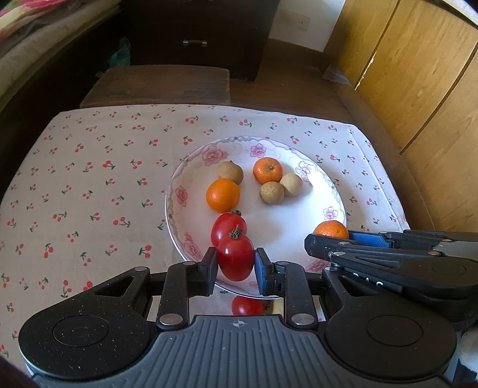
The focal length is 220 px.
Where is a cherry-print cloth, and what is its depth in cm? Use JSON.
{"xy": [89, 185], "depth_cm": 22.6}
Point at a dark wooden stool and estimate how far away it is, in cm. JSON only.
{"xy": [161, 81], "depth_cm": 36.7}
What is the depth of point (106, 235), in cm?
20.0
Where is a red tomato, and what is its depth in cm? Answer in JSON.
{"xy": [225, 225], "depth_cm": 19.6}
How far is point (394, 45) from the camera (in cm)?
55.4
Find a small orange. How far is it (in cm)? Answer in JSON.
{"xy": [331, 230], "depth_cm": 17.8}
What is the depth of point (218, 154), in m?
0.258
